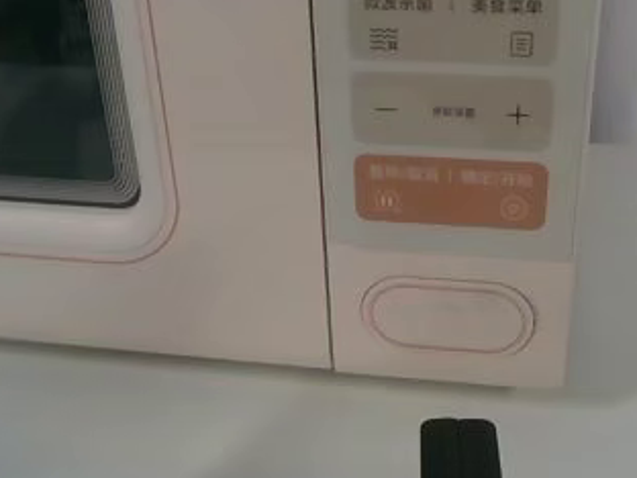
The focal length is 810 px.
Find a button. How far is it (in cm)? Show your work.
Pixel: (450, 317)
Endpoints: (360, 310), (535, 320)
Size in the image = √((535 − 360)² + (320 − 310)²) = 175 px
True size ≈ 5.8 cm
Depth = focal length × true size ÷ size in the image = 810 × 5.8 ÷ 175 = 26.8 cm
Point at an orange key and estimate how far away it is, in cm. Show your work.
Pixel: (450, 193)
Endpoints: (354, 185), (548, 197)
Size in the image = √((548 − 354)² + (197 − 185)²) = 194 px
True size ≈ 5.9 cm
Depth = focal length × true size ÷ size in the image = 810 × 5.9 ÷ 194 = 24.6 cm
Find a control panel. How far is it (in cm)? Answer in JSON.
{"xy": [450, 56], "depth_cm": 22.6}
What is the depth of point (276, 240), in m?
0.261
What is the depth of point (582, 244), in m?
0.386
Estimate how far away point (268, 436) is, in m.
0.272
